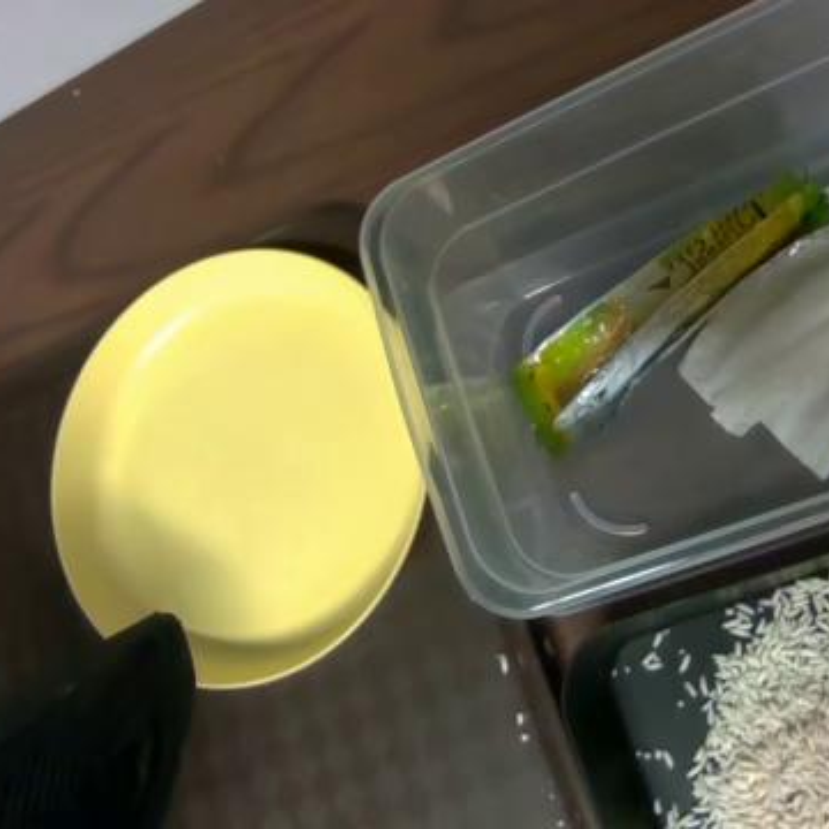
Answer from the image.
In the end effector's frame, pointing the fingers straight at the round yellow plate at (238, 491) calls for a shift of 12.5 cm left and 9.9 cm down.
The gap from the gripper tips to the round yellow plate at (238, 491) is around 26.7 cm.
